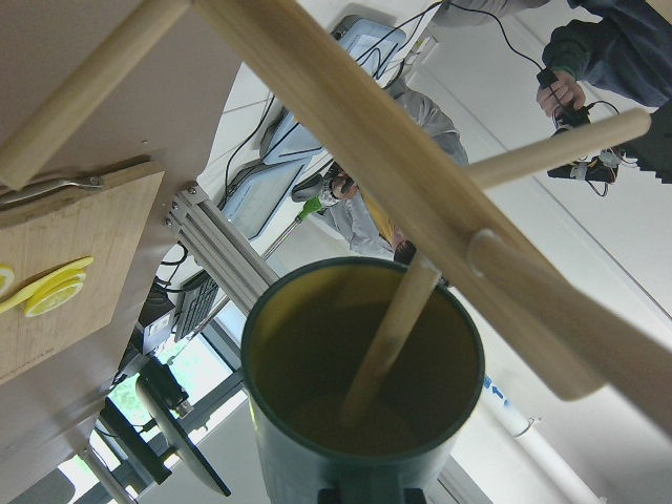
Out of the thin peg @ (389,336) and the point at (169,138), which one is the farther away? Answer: The point at (169,138)
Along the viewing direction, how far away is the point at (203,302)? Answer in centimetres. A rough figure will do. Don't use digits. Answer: One hundred forty-one centimetres
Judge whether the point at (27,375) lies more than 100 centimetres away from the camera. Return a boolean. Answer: False
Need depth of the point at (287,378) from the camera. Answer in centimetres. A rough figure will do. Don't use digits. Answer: Twenty centimetres
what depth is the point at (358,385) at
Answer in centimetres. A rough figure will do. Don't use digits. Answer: Eighteen centimetres
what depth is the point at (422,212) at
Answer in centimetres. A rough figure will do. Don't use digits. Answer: Thirteen centimetres
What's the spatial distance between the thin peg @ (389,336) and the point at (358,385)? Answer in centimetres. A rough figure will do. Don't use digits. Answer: Three centimetres
